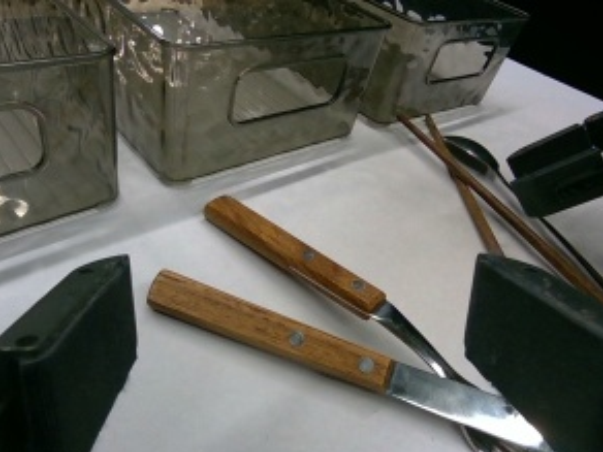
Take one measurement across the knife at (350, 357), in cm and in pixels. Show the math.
True size ≈ 1.4 cm
Endpoints: (342, 379), (355, 345)
Size in pixels = √((355 - 342)² + (379 - 345)²) = 36 px
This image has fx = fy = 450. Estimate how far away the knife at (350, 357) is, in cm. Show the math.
Distance from the camera = focal length × true size / size in pixels = 450 × 1.4 / 36 = 17.5 cm
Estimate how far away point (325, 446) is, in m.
0.154
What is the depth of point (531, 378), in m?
0.081
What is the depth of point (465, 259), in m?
0.243
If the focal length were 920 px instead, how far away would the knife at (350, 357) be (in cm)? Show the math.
Distance from the camera = focal length × true size / size in pixels = 920 × 1.4 / 36 = 35.8 cm
